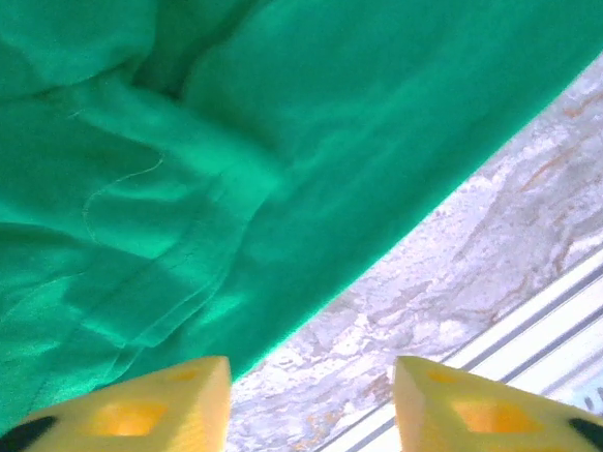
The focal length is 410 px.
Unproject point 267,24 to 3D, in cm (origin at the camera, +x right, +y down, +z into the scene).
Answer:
(-1.2, -7.2, 14.3)

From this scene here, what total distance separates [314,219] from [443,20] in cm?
9.4

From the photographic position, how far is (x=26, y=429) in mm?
61

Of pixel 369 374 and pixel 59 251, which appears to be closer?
pixel 59 251

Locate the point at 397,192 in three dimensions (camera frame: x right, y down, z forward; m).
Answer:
(0.042, -0.015, 0.179)

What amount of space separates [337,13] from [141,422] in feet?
0.464

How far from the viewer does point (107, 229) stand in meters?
0.157

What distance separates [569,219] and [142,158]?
0.689 feet

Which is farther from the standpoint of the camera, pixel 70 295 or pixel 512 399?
pixel 70 295

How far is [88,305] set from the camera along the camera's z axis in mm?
171

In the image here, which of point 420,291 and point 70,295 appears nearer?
point 70,295

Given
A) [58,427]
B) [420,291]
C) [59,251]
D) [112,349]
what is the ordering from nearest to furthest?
[58,427], [59,251], [112,349], [420,291]

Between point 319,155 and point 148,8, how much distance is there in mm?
79

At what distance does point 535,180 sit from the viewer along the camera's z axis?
0.647ft

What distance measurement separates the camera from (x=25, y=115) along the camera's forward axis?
13.9 cm

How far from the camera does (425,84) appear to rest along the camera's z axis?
16.3 cm

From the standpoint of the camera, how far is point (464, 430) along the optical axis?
0.060 m

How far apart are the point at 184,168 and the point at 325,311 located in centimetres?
9.9

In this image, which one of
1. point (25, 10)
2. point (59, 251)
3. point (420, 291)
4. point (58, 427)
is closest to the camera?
point (58, 427)

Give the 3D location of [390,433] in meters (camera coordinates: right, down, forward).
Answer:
(0.052, 0.122, 0.237)

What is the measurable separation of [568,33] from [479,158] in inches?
2.42

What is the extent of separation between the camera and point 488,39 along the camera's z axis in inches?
6.38

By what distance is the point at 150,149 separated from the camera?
0.151m
